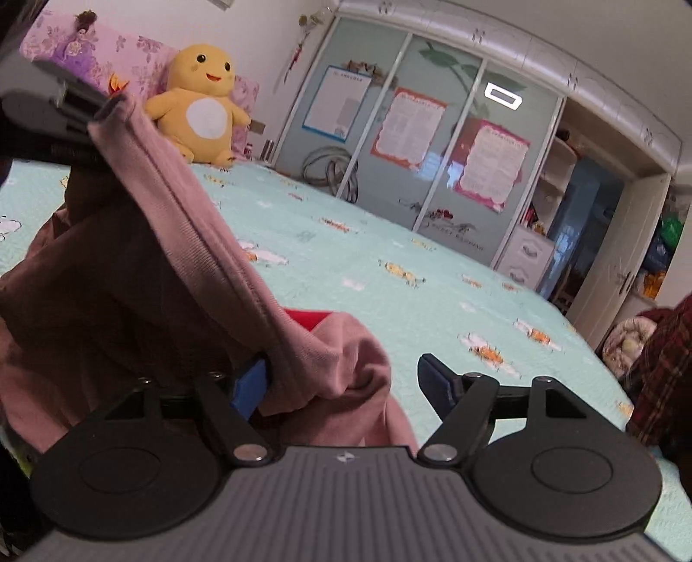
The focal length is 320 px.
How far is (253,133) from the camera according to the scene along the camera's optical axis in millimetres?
2188

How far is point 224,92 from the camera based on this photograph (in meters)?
1.241

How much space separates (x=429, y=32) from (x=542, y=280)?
87.45 inches

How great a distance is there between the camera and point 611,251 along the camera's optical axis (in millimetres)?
2277

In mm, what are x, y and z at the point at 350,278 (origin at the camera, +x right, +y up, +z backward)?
(5, 8, -672)

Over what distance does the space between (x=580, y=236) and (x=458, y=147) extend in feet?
10.066

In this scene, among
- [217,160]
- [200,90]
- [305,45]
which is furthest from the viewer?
[305,45]

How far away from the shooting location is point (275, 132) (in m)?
2.487

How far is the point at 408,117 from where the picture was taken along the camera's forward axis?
7.473 feet

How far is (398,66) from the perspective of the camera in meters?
2.178

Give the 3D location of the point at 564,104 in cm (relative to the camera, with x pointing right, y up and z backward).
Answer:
(170.3, 139.8, -183.0)

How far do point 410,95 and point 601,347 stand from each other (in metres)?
2.235

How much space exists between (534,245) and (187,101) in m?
2.429

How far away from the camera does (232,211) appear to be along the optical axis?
792mm

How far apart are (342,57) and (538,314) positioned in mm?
2472

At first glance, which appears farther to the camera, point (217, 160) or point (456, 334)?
point (217, 160)

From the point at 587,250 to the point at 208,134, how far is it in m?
5.080

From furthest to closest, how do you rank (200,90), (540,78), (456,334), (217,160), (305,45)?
(305,45), (540,78), (217,160), (200,90), (456,334)

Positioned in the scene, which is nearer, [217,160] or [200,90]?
[200,90]

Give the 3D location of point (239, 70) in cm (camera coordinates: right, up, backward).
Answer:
(-70.9, 138.4, -169.7)

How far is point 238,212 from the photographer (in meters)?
0.804

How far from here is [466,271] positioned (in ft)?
4.087

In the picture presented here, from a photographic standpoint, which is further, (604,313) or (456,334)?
(604,313)
